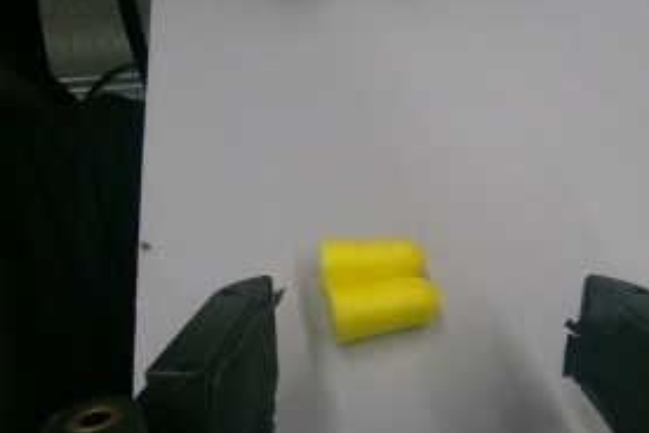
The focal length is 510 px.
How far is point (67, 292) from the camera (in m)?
0.211
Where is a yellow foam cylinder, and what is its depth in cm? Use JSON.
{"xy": [377, 307], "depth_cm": 11.1}
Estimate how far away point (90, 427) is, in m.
0.057
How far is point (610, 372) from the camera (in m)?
0.081
